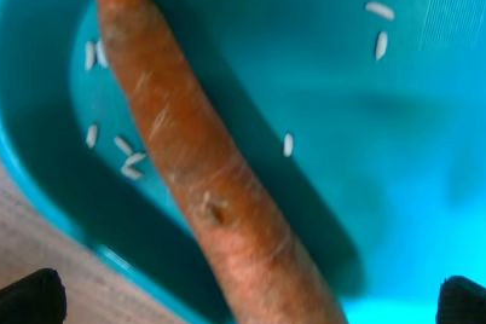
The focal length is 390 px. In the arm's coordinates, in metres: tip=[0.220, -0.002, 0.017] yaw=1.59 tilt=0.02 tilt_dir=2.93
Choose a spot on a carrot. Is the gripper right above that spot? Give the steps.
Carrot: at (282, 302)
Going straight down, the gripper lands at: (248, 277)
Gap right in the picture: about 0.009 m
Gap up in the picture: about -0.008 m
Picture right, in the arm's axes = (cos(yaw), sin(yaw)) = (cos(1.59), sin(1.59)) = (-0.019, 1.000)
Picture up, in the arm's axes = (-sin(yaw), cos(yaw)) = (-1.000, -0.019)
Move = gap right * picture right + gap up * picture up = 0.009 * (-0.019, 1.000) + (-0.008) * (-1.000, -0.019) = (0.008, 0.009) m
New position = tip + move = (0.220, -0.002) + (0.008, 0.009) = (0.228, 0.007) m
Distance to move = sqrt(0.008^2 + 0.009^2) = 0.012 m
Lined up (within 0.02 m)? 0.012 < 0.02, so yes
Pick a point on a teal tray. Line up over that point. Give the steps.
Teal tray: at (460, 174)
Going straight down, the gripper lands at: (248, 277)
Gap right in the picture: about 0.060 m
Gap up in the picture: about 0.018 m
Picture right, in the arm's axes = (cos(yaw), sin(yaw)) = (cos(1.59), sin(1.59)) = (-0.019, 1.000)
Picture up, in the arm's axes = (-sin(yaw), cos(yaw)) = (-1.000, -0.019)
Move = gap right * picture right + gap up * picture up = 0.060 * (-0.019, 1.000) + 0.018 * (-1.000, -0.019) = (-0.019, 0.060) m
New position = tip + move = (0.220, -0.002) + (-0.019, 0.060) = (0.201, 0.058) m
Distance to move = sqrt((-0.019)^2 + 0.060^2) = 0.063 m
Lined up already (within 0.02 m)? 0.063 >= 0.02, so no
